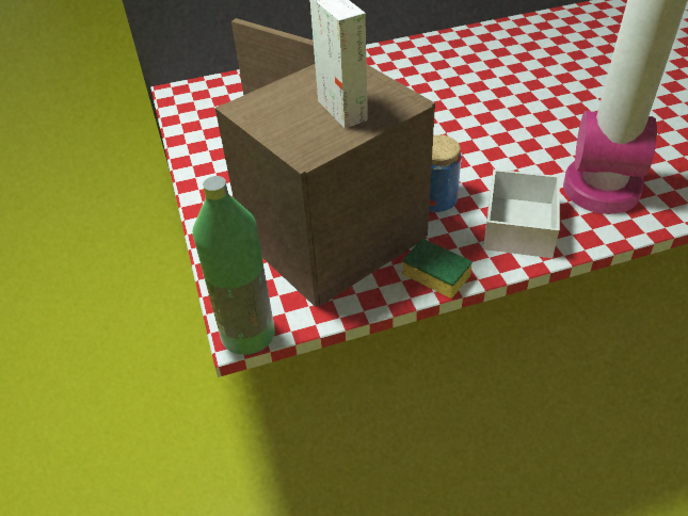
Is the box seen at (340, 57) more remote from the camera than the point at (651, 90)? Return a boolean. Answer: false
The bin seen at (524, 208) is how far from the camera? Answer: 129.7 centimetres
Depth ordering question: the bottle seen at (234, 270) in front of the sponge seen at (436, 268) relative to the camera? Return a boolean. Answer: true
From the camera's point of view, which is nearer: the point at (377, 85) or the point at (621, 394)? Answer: the point at (377, 85)
